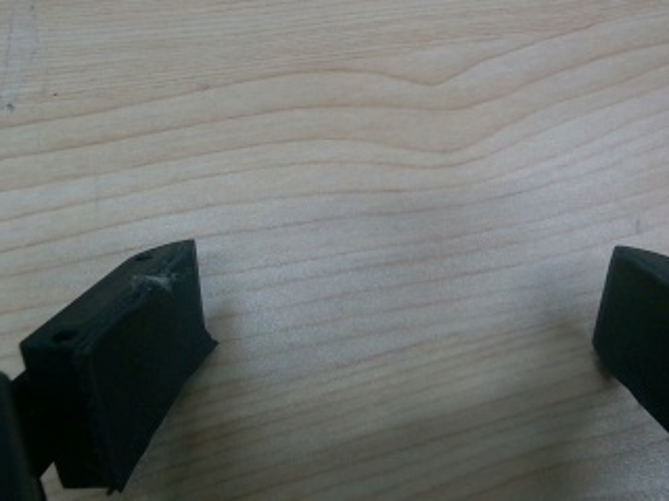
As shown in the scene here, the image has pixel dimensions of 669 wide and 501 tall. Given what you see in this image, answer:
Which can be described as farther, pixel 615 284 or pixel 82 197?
pixel 82 197

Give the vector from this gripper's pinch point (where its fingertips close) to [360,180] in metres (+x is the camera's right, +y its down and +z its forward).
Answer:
(-0.009, -0.026, 0.005)

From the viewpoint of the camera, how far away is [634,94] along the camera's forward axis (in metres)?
0.128

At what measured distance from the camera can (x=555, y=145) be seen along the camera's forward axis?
12.0 centimetres

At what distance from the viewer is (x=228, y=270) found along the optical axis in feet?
0.353

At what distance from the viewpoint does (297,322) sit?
0.333 ft

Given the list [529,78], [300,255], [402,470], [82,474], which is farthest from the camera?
[529,78]

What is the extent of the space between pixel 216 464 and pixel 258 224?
54 millimetres

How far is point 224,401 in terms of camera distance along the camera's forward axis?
9.5 centimetres

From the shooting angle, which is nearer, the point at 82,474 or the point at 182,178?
the point at 82,474

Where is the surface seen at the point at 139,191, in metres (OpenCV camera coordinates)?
(-0.050, -0.015, 0.118)

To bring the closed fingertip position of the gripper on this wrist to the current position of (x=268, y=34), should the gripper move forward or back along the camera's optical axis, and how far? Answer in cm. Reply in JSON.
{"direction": "forward", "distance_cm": 3.0}

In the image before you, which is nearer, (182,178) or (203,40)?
(182,178)

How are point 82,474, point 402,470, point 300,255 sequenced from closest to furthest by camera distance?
point 82,474
point 402,470
point 300,255

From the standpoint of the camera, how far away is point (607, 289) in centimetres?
8.0

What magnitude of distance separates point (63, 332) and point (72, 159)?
78 millimetres

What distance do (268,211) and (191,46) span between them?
66 mm

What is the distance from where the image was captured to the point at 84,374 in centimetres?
6.0

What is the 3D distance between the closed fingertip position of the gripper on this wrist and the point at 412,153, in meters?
0.035

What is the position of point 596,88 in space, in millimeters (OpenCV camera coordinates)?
(77, -48, 129)

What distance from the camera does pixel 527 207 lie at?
4.42 inches

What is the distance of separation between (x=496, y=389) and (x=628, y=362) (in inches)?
1.02

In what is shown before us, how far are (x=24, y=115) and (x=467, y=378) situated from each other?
0.137 meters

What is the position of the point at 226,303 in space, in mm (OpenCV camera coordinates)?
(-24, 12, 104)

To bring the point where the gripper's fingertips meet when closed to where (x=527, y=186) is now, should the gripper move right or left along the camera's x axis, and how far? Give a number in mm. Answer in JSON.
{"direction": "right", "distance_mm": 35}

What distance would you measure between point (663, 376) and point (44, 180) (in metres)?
0.142

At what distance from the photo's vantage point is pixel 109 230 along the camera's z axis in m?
0.113
